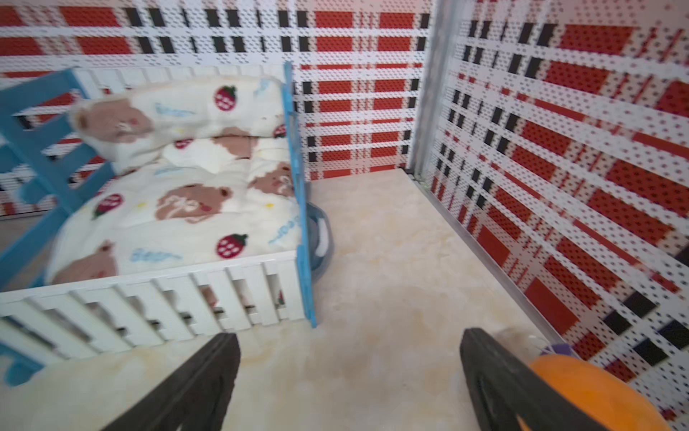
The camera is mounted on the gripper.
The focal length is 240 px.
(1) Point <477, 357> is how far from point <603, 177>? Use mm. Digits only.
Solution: 311
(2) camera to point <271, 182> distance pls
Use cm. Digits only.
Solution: 34.4
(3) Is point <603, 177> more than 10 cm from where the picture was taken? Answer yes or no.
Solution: Yes.
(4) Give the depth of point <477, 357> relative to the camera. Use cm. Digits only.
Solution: 8.8
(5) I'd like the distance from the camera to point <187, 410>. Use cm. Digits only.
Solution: 7.0
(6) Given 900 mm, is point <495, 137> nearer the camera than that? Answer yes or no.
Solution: Yes.
